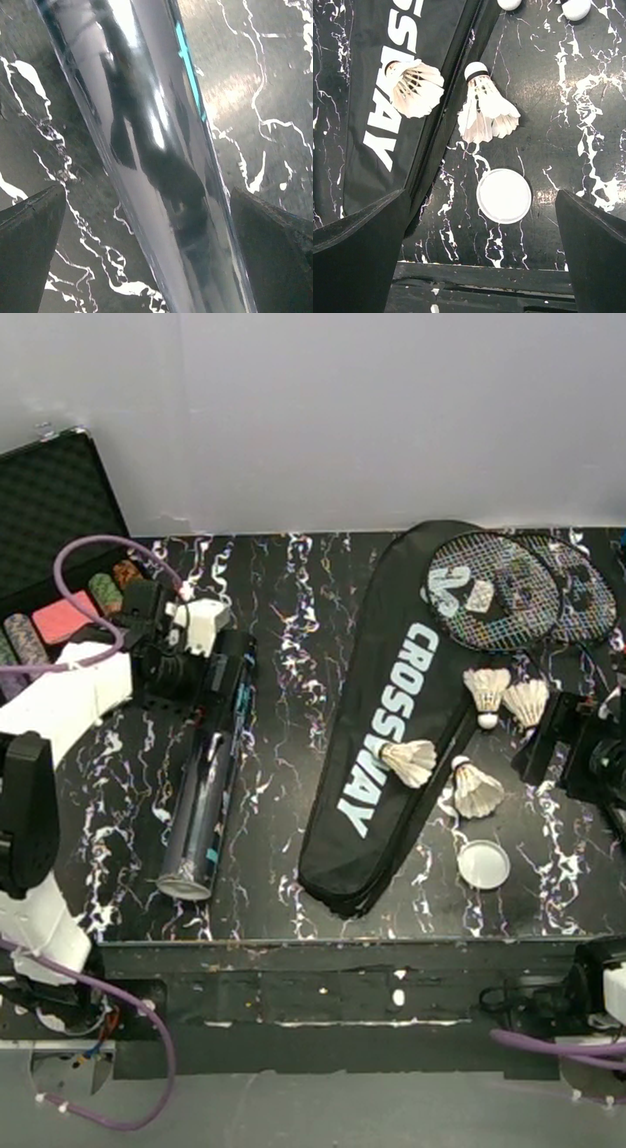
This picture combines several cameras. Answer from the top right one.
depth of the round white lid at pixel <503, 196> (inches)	13.3
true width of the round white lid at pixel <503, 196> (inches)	2.7
